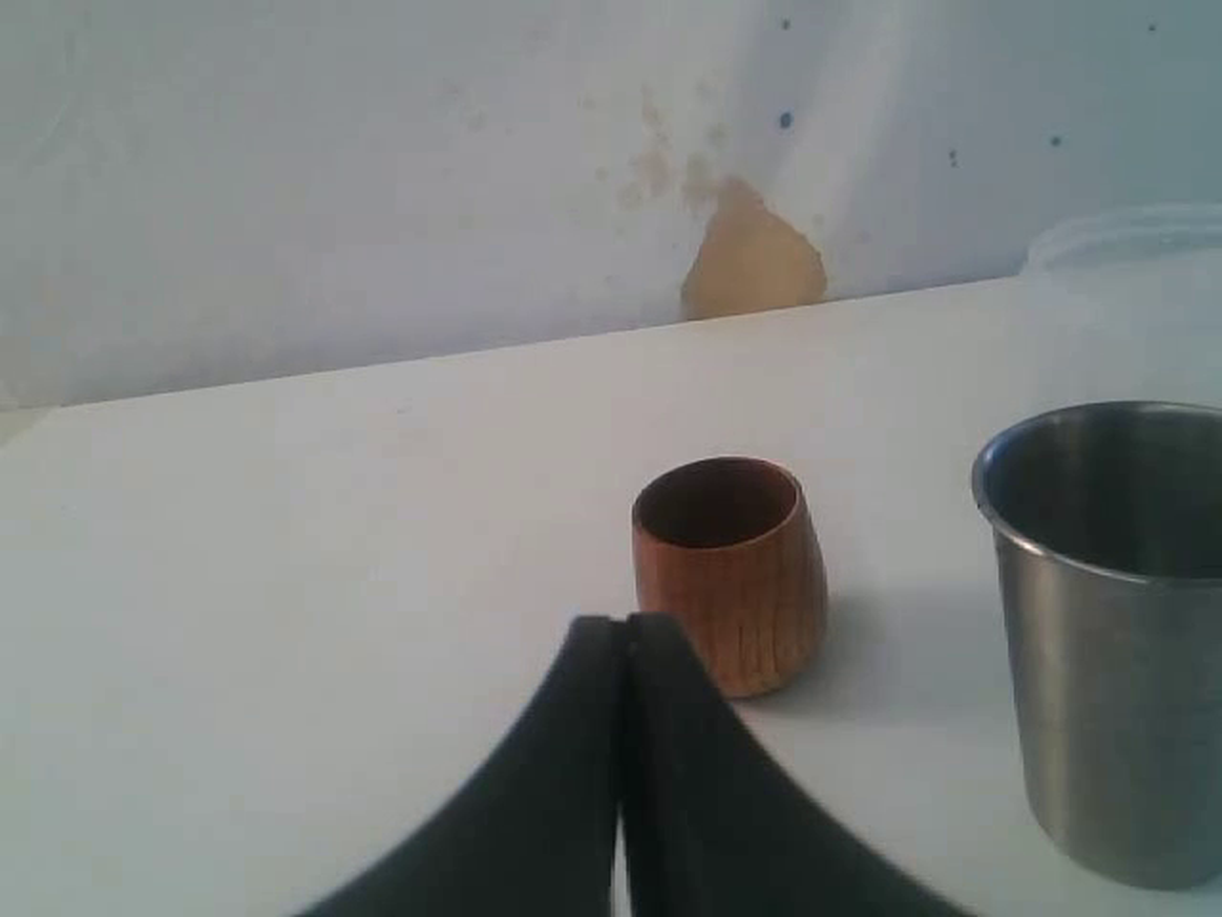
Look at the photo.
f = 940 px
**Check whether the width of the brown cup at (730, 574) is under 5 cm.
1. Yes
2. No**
2.

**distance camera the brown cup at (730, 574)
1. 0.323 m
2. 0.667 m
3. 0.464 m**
1.

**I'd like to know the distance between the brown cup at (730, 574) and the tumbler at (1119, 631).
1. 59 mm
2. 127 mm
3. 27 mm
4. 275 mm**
2.

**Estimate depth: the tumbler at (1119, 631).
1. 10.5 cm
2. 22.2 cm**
2.

